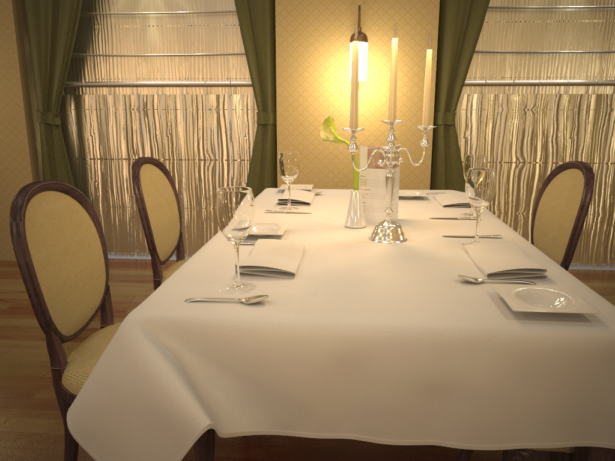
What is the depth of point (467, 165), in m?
1.98
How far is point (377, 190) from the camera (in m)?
1.83
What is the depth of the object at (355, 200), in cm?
182.7
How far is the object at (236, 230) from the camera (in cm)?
119.0
